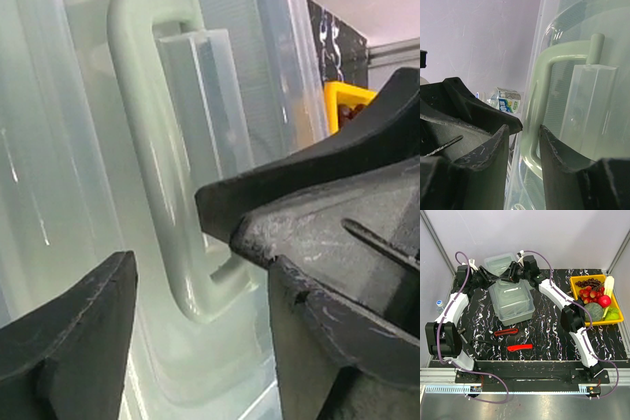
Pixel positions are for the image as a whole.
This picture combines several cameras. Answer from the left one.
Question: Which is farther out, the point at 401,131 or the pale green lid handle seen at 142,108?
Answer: point at 401,131

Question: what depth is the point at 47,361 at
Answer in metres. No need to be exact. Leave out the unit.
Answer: 0.07

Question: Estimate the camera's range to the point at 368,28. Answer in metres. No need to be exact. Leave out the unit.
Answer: 0.84

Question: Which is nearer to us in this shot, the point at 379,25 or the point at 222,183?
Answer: point at 222,183

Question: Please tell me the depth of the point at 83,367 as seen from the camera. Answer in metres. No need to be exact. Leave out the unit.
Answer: 0.09

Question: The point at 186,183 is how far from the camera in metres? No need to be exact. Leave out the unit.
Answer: 0.18

